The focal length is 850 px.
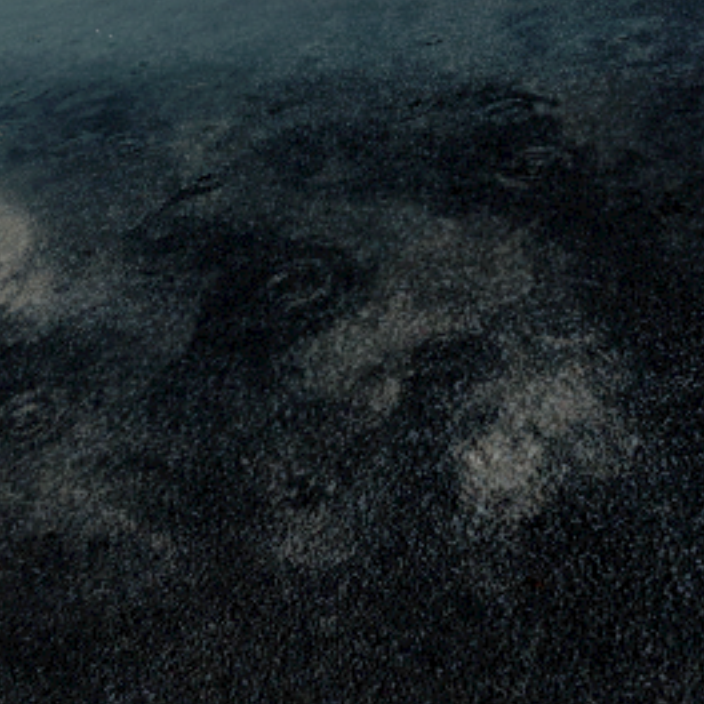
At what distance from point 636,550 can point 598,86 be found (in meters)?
2.13

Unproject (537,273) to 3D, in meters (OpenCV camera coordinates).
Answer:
(0.51, -0.21, 2.35)

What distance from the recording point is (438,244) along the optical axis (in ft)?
8.43

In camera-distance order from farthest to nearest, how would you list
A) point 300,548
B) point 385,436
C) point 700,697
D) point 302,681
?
point 385,436 → point 300,548 → point 302,681 → point 700,697

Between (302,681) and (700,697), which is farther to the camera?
(302,681)

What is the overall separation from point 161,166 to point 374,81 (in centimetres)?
96

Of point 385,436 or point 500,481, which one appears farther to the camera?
point 385,436

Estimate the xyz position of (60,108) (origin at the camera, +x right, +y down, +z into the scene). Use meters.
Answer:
(-1.36, -1.12, 4.19)

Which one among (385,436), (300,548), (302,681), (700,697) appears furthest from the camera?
(385,436)

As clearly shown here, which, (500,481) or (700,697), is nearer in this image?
(700,697)

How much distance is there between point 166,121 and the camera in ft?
12.4

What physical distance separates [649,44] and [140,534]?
2740 millimetres

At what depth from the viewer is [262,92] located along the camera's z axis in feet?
12.5

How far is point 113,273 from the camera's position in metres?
2.84

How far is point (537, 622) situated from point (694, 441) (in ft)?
1.82

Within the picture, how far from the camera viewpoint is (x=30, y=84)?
4.56 meters

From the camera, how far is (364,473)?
1.89 metres

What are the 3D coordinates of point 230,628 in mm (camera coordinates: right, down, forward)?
(-234, 543, 1638)

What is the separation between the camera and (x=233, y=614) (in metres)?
1.66

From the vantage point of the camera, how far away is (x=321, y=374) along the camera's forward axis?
220cm

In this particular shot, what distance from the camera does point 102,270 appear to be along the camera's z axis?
2869 millimetres

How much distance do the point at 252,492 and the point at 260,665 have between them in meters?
0.45

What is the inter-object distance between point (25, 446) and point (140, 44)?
10.3 feet
